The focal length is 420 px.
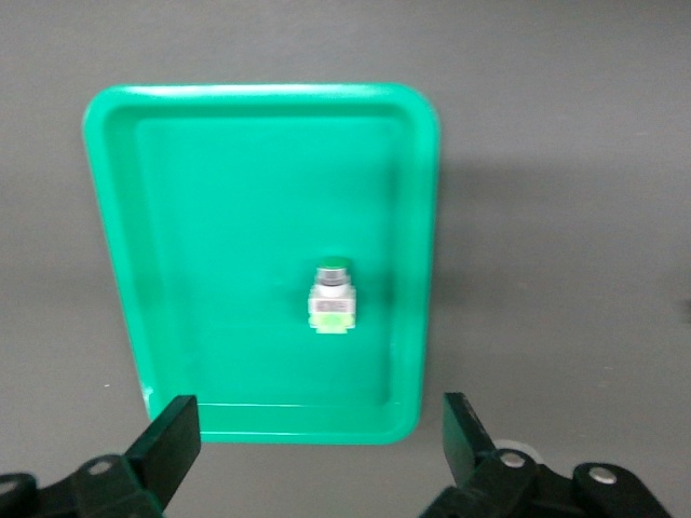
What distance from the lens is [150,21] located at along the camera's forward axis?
0.30 metres

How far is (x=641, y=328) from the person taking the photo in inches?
15.38

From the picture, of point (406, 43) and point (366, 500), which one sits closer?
point (406, 43)

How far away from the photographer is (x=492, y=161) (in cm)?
33.6

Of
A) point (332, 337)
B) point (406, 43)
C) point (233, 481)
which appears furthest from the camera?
point (233, 481)

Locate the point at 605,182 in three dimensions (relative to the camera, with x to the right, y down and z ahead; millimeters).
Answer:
(210, -66, 341)

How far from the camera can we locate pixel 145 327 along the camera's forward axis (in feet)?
1.23

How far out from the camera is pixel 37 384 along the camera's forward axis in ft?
1.42

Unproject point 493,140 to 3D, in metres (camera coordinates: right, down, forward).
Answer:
(0.115, -0.097, 0.330)

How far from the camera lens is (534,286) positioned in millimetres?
377

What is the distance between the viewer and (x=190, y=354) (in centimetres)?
41.3

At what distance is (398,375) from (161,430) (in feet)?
0.98

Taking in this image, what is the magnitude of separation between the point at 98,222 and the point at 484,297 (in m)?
0.35

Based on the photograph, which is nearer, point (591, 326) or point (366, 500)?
point (591, 326)

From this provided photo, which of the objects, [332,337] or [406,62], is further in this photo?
[332,337]

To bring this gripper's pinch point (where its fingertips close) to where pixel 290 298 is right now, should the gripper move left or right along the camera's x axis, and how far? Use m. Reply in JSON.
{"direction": "left", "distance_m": 0.043}

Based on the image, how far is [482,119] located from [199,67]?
0.22 meters

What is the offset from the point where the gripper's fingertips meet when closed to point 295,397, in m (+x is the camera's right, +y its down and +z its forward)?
(-0.045, 0.075, 0.264)

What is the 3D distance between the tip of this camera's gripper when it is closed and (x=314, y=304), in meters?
0.20

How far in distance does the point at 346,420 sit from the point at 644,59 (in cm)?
39.6

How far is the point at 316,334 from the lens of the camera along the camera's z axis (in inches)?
15.76

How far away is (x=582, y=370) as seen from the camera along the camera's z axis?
41.0 centimetres

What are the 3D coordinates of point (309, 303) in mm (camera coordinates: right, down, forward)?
(-37, 37, 389)

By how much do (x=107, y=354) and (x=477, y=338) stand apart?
36.6 centimetres

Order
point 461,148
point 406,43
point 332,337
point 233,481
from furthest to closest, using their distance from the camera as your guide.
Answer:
point 233,481, point 332,337, point 461,148, point 406,43

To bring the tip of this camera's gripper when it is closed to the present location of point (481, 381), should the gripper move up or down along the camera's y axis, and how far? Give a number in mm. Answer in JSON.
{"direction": "down", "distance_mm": 56}

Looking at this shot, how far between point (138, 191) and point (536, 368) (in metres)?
0.40
